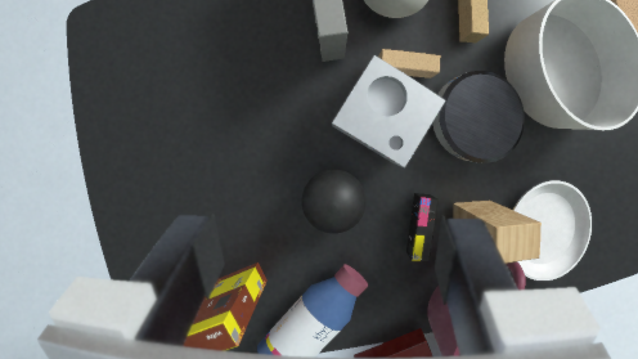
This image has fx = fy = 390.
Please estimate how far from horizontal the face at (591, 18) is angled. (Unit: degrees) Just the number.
89

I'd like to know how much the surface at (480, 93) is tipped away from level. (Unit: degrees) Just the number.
0

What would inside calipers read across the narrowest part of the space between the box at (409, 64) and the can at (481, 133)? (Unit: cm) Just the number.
1.4

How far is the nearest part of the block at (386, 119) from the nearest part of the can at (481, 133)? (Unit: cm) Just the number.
0.4

